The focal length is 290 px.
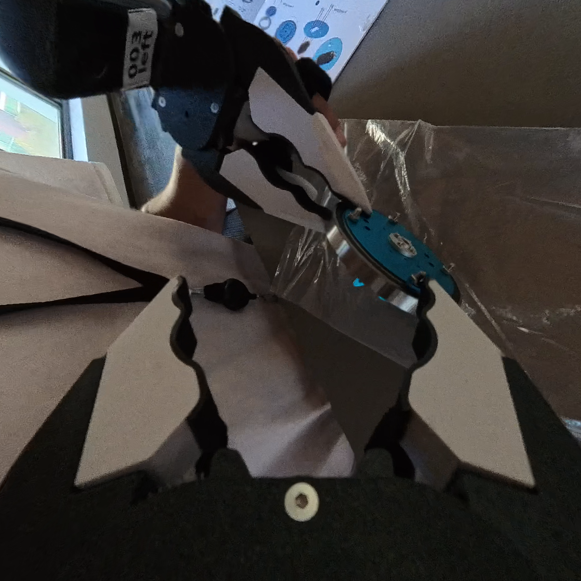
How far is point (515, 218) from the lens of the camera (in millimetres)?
177

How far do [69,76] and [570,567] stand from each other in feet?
0.721

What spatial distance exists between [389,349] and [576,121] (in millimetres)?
182

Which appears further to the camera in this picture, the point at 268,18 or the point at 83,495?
the point at 268,18

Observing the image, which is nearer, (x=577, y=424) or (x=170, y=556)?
(x=170, y=556)

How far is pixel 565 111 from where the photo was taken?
0.173 m

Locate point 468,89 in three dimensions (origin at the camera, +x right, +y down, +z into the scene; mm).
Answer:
(134, -148, 214)

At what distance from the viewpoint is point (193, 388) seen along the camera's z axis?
0.075m

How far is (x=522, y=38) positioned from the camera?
19.7 centimetres

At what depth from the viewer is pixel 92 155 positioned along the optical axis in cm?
253.2

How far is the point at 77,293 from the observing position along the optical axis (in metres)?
0.207

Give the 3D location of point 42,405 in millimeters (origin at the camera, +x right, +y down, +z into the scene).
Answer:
(-133, 63, 162)

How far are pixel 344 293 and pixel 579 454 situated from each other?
0.635 feet

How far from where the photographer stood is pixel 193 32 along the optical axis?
17.2 centimetres

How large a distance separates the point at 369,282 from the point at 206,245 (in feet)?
0.718

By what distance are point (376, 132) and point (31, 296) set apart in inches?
11.22

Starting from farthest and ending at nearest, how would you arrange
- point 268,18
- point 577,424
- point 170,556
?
point 268,18
point 577,424
point 170,556

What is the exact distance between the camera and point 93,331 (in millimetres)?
201

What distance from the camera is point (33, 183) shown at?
240 mm

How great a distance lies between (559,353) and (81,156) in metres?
3.227

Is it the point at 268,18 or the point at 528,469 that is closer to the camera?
the point at 528,469

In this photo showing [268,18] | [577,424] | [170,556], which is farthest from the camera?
[268,18]

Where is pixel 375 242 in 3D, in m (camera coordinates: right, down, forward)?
(0.051, -0.027, 0.165)
